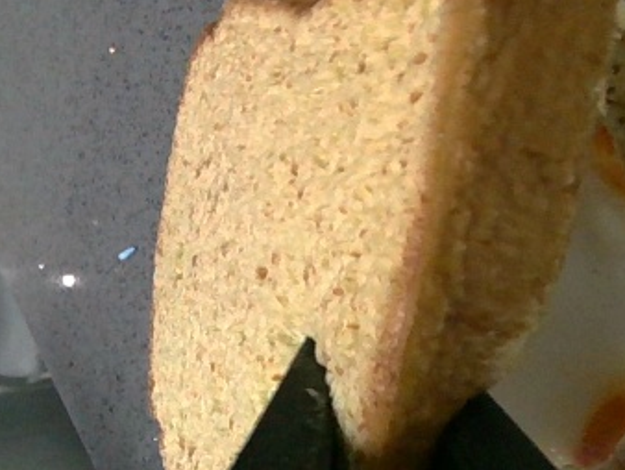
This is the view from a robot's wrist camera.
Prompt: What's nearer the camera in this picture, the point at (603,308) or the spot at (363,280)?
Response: the spot at (363,280)

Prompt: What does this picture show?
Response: A close-up of a thick piece of tan, spongy material that looks like bread or a sponge, held by dark gripper fingers above a speckled grey surface.

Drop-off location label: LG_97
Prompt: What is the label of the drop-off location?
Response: The drop-off location is labelled LG_97.

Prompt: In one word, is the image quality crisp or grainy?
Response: Grainy

